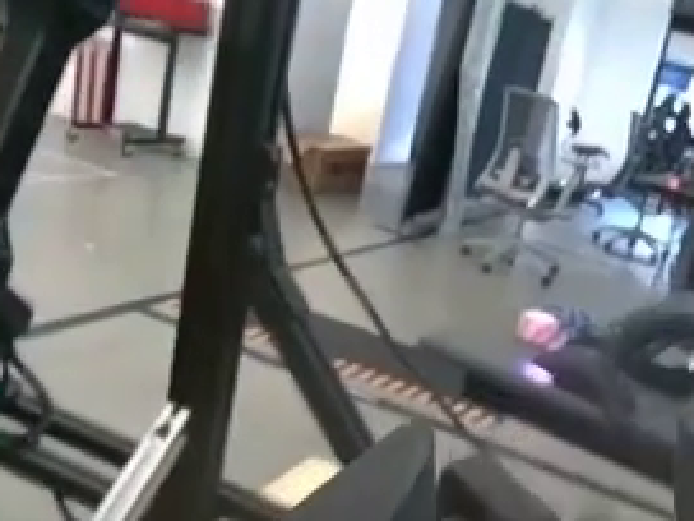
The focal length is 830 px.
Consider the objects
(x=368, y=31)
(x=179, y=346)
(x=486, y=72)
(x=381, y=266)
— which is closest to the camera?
(x=179, y=346)

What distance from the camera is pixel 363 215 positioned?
5.418 metres

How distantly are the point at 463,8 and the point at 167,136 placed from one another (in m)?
2.055

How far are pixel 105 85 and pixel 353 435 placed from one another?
209.79 inches

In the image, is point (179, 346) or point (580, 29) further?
point (580, 29)

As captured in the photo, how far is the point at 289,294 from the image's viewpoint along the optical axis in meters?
0.535

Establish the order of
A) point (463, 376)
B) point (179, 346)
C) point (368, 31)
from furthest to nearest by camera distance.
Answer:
point (368, 31)
point (463, 376)
point (179, 346)

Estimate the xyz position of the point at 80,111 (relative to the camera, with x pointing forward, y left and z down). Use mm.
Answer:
(5563, 1619, -919)

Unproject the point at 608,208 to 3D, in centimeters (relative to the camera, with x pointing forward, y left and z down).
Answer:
(511.2, -167.3, -33.7)

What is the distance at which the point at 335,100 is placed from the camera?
5.945 meters

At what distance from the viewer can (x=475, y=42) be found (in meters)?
5.342

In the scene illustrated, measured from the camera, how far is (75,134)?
5.683 m

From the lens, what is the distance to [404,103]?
584.9 cm

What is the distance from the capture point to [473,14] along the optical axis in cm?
538.0

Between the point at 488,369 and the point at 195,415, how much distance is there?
1.282 feet

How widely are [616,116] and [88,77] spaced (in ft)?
10.986

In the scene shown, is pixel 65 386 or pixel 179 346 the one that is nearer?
pixel 179 346

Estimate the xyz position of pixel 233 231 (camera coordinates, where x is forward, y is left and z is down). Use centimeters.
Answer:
(53.4, 6.7, -1.7)

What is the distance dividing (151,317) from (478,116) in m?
2.768

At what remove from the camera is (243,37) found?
510 mm

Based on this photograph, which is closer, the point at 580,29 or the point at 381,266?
the point at 381,266

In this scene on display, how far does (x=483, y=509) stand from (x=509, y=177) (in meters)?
4.933

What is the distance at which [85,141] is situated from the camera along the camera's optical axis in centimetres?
558.9
